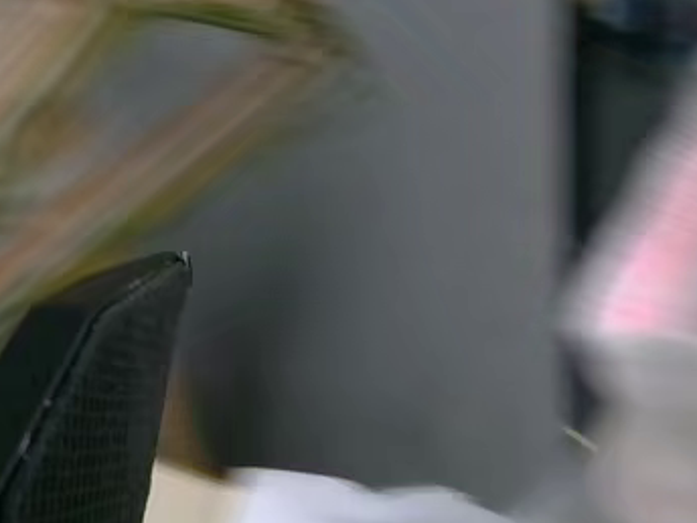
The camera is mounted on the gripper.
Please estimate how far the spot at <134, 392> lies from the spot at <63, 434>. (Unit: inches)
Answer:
0.7 in
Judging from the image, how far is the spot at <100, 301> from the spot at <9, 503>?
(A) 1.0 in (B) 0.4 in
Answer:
(A)
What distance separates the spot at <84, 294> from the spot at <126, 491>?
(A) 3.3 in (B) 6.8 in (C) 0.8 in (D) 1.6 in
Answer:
(C)
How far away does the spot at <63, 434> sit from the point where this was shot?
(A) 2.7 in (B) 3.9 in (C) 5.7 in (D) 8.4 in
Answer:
(A)
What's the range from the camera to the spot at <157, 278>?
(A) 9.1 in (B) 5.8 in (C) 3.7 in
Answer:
(C)
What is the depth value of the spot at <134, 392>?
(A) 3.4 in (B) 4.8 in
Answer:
(A)
